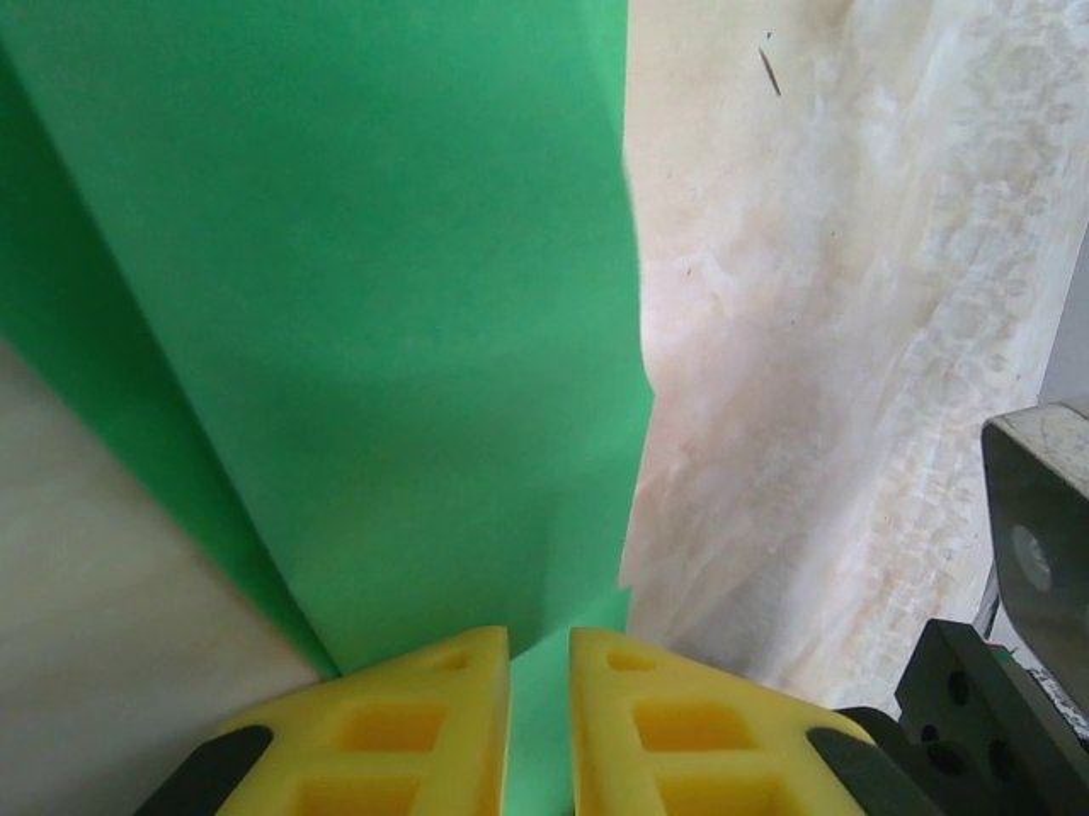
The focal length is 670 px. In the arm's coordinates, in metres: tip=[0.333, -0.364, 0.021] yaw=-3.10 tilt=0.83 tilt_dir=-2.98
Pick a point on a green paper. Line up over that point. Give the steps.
Green paper: pixel (70, 313)
Spot straight below the gripper: (522, 646)
Offset right in the picture ~ -0.044 m
Offset up in the picture ~ 0.055 m
Picture right, in the arm's axes = (cos(yaw), sin(yaw)) = (cos(-3.10), sin(-3.10)) = (-0.999, -0.042)
Picture up, in the arm's axes = (-sin(yaw), cos(yaw)) = (0.042, -0.999)
Move = offset right * picture right + offset up * picture up = -0.044 * (-0.999, -0.042) + 0.055 * (0.042, -0.999) = (0.046, -0.053) m
Target = tip + move = (0.333, -0.364) + (0.046, -0.053) = (0.379, -0.417) m
Length of the move = sqrt(0.046**2 + (-0.053)**2) = 0.070 m
Already lined up (within 0.02 m)? 0.070 >= 0.02, so no
